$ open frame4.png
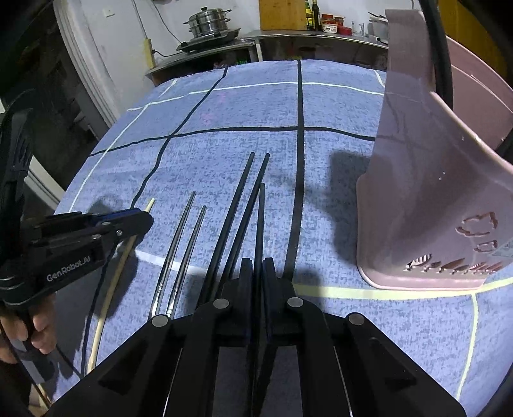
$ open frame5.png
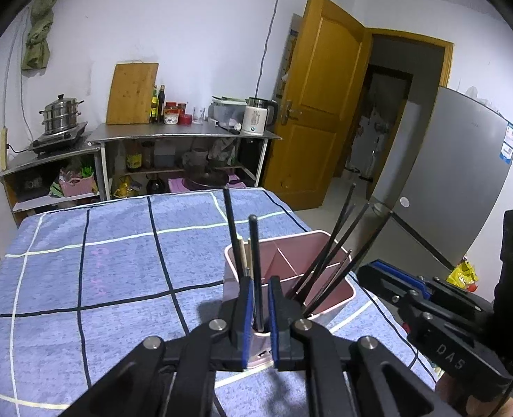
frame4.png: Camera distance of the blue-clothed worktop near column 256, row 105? roughly 235 millimetres
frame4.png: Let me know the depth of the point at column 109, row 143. roughly 281 millimetres
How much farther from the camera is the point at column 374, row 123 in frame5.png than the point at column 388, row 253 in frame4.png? 3144 millimetres
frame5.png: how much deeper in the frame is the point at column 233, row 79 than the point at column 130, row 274 roughly 1122 millimetres
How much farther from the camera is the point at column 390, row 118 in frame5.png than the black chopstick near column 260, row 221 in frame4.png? 2786 millimetres
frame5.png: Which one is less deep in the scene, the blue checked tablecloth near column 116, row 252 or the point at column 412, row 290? the point at column 412, row 290
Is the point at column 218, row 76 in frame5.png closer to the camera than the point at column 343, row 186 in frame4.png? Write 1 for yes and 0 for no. 0
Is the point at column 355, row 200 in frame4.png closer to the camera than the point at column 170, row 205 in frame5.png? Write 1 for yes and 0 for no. 1
